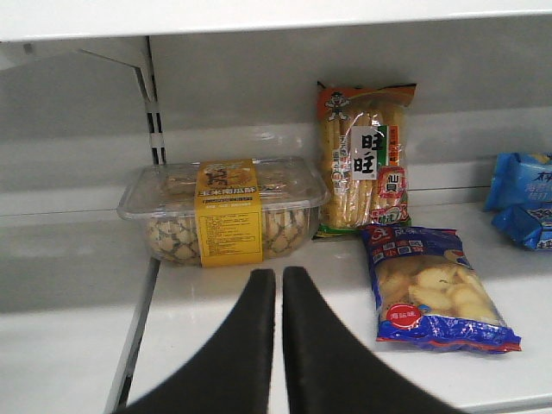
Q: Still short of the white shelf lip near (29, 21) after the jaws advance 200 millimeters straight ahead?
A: no
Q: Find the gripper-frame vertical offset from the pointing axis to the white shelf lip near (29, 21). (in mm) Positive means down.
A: -75
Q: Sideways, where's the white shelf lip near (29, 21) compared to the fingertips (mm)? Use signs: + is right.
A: -111
